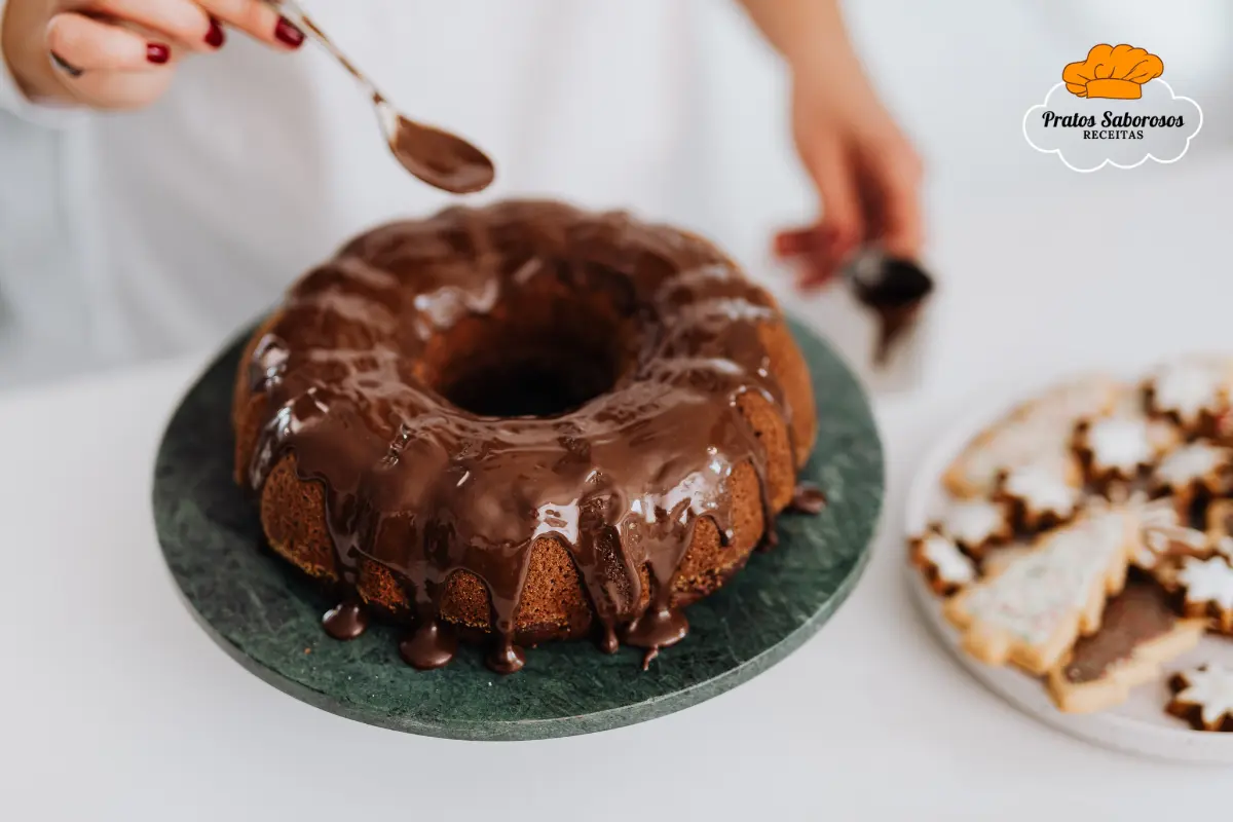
Question: would the chocolate bundt cake seen at 519,427 be more than 0.6 m across
Answer: No

Question: From the camera, how far is the chocolate bundt cake seen at 519,427? Use a full sentence.
Answer: The picture puts the chocolate bundt cake seen at 519,427 at a depth of 0.687 m.

Question: Tell me how far it is between the iced cookie seen at 1047,593 and the chocolate bundt cake seen at 519,427. Use a full sentence.
Answer: The chocolate bundt cake seen at 519,427 lies at a distance from the iced cookie seen at 1047,593 of about 0.232 m.

Question: Tell me how long the green marble cake stand seen at 554,671 is, end to end. Use a full sentence.
Answer: The estimate for the length of the green marble cake stand seen at 554,671 is 0.269 m.

